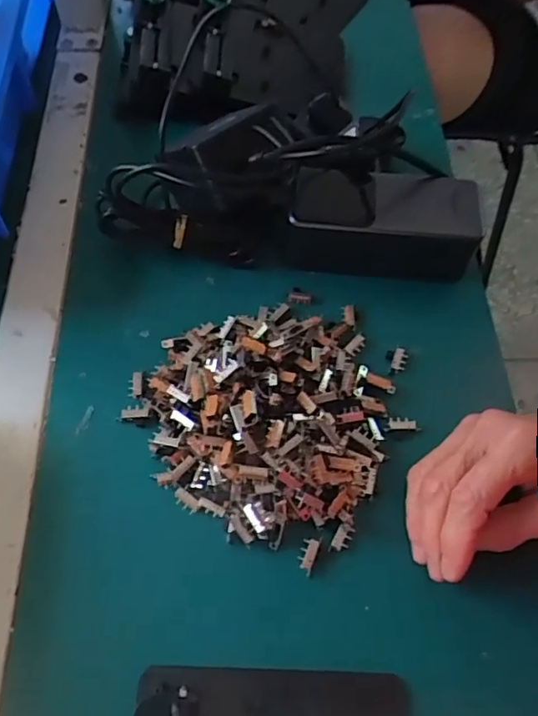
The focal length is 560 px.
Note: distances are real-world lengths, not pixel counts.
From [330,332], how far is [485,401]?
0.106 m

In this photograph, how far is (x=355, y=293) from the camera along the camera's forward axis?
396 mm

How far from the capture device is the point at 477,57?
2.409 ft

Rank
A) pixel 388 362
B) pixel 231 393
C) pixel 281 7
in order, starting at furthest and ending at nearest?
1. pixel 281 7
2. pixel 388 362
3. pixel 231 393

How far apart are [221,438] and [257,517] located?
4.8cm

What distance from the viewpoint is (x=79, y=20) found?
531mm

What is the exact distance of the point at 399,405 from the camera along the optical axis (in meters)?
0.354

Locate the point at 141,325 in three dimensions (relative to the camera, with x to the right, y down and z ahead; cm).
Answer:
(-8.7, -2.2, 38.1)

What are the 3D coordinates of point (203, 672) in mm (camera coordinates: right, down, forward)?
(-33, 159, 284)

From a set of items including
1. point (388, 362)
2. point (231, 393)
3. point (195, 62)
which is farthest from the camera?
point (195, 62)

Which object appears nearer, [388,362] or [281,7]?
[388,362]

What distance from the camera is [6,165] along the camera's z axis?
424mm

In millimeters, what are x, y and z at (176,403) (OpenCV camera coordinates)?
(-55, 27, 336)

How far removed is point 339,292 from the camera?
0.395 metres

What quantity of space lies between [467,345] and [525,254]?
3.794 ft

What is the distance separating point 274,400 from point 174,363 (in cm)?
7.3

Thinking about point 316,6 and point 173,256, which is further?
point 316,6

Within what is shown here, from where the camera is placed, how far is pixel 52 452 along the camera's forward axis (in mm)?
340

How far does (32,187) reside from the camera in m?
0.441

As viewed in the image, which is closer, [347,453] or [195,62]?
[347,453]

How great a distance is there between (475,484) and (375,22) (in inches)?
19.99

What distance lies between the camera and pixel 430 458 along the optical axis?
0.314 m

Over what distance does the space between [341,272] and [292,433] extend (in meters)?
0.142
